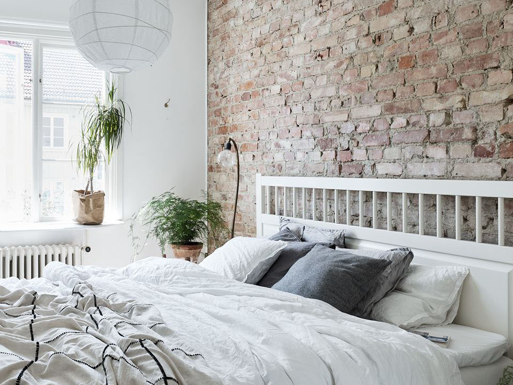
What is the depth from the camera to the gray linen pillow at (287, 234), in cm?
359.4
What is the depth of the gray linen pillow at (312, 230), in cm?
343.8
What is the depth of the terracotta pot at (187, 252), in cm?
457.4
